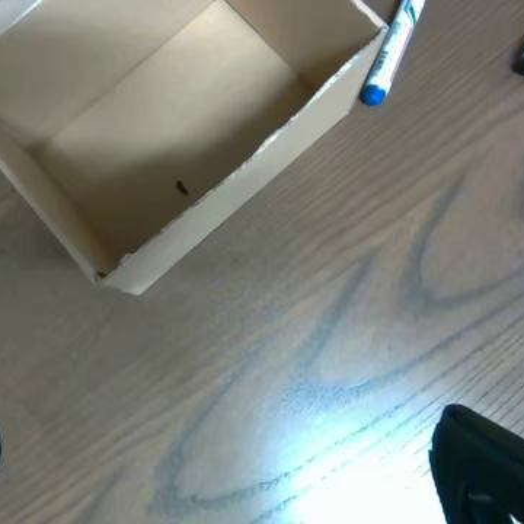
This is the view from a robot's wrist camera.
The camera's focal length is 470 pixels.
(1) If someone wants to set a spoon beside the blue-capped white marker at <379, 80> on the same side as the gripper, which side, right or left, in the camera's view should they use?
Solution: Left
(2) Sorting the image centre and the blue-capped white marker at <379, 80> by x ascending, which comes first, the centre or the object?
Solution: The centre
